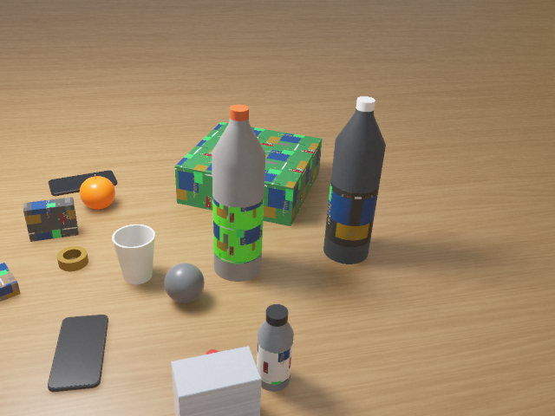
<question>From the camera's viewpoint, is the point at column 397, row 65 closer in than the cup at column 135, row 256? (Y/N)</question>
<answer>N</answer>
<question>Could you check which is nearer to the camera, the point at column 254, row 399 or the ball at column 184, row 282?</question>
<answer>the point at column 254, row 399</answer>
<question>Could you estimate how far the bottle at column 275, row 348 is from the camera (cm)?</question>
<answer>approximately 73.7 centimetres</answer>
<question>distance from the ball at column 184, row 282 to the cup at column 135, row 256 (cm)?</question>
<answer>approximately 10.2 centimetres</answer>
